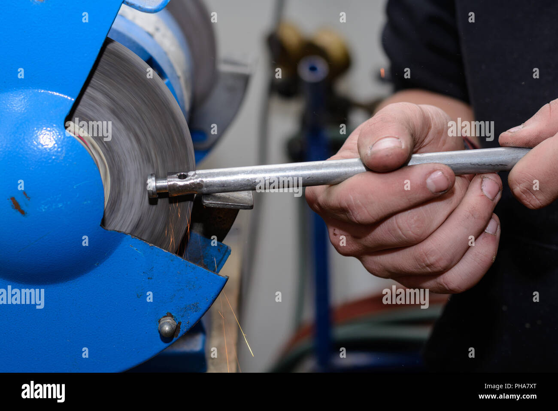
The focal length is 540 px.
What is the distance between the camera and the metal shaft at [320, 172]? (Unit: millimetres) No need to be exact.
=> The depth is 311 mm.
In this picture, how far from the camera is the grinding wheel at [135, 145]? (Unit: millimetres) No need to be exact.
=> Depth: 320 mm.
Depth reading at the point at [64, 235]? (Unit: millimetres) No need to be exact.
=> About 304 mm from the camera.
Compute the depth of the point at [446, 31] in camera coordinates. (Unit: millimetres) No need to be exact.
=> Looks like 479 mm.
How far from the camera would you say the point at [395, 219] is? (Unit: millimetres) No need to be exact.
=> Its depth is about 344 mm.
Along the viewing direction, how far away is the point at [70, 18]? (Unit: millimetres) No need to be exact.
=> The depth is 297 mm.
